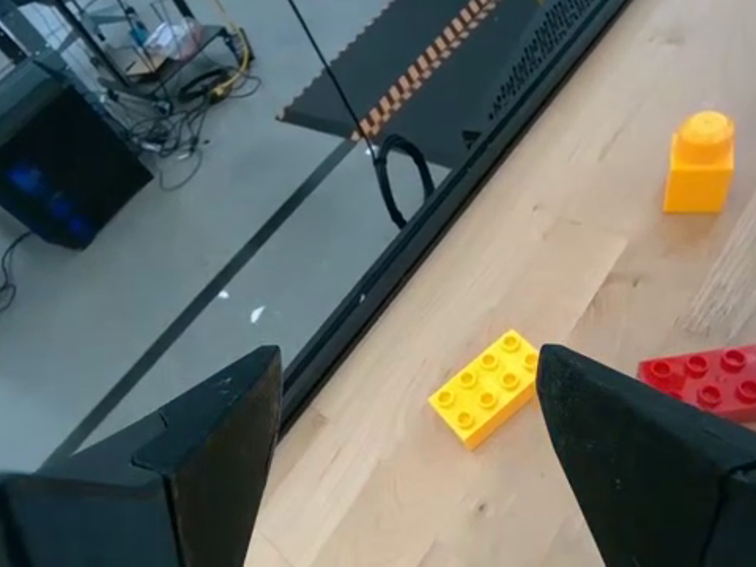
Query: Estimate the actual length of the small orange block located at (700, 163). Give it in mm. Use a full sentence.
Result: Lengthwise, the small orange block located at (700, 163) comes in at around 61mm.
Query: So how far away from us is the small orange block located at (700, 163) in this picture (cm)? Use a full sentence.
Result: The depth of the small orange block located at (700, 163) is 28.5cm.
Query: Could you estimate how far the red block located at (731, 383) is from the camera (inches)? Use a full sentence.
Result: In this image, the depth of the red block located at (731, 383) is roughly 9.3in.
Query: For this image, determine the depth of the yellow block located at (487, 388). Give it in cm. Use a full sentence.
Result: The camera sees the yellow block located at (487, 388) at a depth of 27.7cm.
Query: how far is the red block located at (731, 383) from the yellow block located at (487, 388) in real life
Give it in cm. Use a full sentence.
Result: Going straight from the yellow block located at (487, 388) to the red block located at (731, 383) covers 11.3cm.
